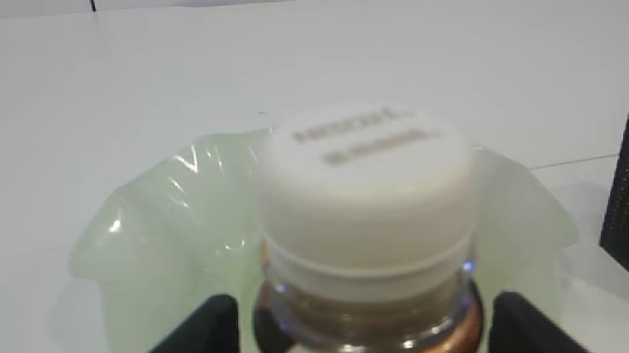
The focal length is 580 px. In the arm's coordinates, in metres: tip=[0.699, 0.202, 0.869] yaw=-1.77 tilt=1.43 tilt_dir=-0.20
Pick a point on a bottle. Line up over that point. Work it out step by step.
Bottle: pixel (367, 310)
Going straight down, the gripper lands at: (364, 334)
Error right in the picture ≈ -0.001 m
Error up in the picture ≈ -0.031 m (as if seen from straight overhead; perspective puts the point's pixel above the landing spot)
Picture right, in the arm's axes = (cos(yaw), sin(yaw)) = (cos(-1.77), sin(-1.77)) = (-0.198, -0.980)
Picture up, in the arm's axes = (-sin(yaw), cos(yaw)) = (0.980, -0.198)
Move = error right × picture right + error up × picture up = -0.001 × (-0.198, -0.980) + (-0.031) × (0.980, -0.198) = (-0.030, 0.007) m
Goal = tip + move = (0.699, 0.202) + (-0.030, 0.007) = (0.669, 0.209) m
Length of the move = √((-0.030)² + 0.007²) = 0.031 m
Already lined up (within 0.02 m)? 0.031 ≥ 0.02, so no
